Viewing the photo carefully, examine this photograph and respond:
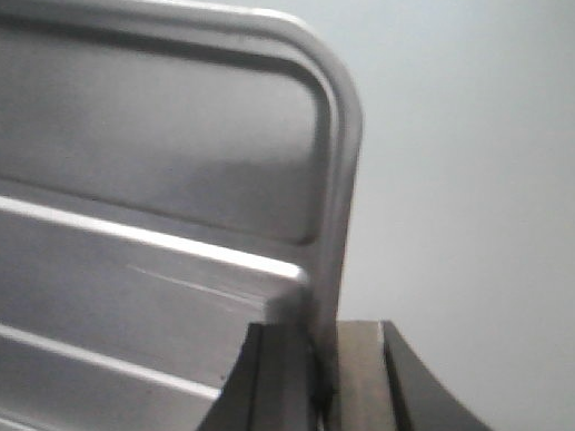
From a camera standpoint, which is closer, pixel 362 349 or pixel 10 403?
pixel 362 349

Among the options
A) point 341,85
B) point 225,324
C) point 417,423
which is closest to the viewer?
point 417,423

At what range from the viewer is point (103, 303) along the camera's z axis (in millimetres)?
141

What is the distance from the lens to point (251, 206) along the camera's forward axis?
0.384 feet

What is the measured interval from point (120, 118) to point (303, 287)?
2.14 inches

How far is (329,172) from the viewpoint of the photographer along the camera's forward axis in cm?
10.9

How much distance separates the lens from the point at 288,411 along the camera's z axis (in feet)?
0.288

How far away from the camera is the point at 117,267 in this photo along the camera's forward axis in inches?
5.32

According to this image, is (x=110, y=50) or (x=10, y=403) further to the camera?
(x=10, y=403)

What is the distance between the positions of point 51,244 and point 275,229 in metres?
0.061

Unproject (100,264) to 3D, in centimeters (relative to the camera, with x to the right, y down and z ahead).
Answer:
(-4.5, 1.2, 13.7)

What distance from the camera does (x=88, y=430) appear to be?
15.5cm

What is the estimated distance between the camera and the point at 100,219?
134mm

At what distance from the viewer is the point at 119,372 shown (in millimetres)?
146

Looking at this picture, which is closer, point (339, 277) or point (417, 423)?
point (417, 423)

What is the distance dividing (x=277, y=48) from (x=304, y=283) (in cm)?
4.8

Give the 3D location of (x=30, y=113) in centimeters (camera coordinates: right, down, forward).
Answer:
(-5.9, -2.4, 13.2)

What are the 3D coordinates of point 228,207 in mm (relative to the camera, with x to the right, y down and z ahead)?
(-13, -2, 119)

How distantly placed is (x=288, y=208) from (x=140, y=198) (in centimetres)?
3.6

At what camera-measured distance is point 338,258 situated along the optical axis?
0.114 metres

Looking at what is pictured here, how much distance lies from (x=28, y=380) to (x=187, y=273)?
2.58 inches

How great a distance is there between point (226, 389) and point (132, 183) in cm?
5.5

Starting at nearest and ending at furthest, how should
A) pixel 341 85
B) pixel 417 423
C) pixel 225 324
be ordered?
pixel 417 423
pixel 341 85
pixel 225 324
